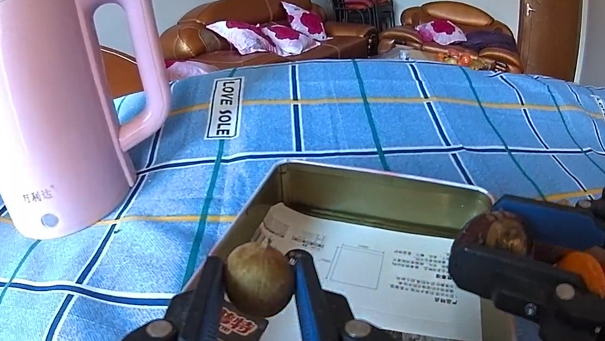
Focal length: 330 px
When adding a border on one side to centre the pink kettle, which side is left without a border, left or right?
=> Right.
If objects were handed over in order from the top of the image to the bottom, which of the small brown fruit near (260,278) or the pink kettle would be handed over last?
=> The small brown fruit.
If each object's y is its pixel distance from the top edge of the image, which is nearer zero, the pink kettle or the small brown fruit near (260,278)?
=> The pink kettle.
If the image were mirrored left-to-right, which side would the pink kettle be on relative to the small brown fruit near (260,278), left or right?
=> Right.
